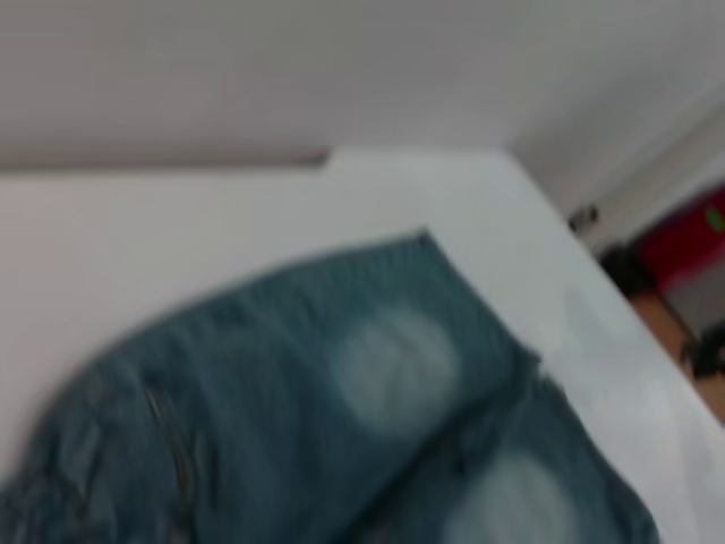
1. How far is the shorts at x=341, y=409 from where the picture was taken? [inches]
19.1 in.
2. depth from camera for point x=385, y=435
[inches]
19.5 in.
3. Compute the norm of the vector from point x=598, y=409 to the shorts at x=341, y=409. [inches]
13.5 in.
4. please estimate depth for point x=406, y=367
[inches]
21.9 in.
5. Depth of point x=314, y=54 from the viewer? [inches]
21.3 in.
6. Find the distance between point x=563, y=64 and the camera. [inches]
32.2 in.
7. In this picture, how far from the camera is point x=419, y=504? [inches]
17.9 in.
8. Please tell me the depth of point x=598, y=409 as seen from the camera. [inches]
27.9 in.
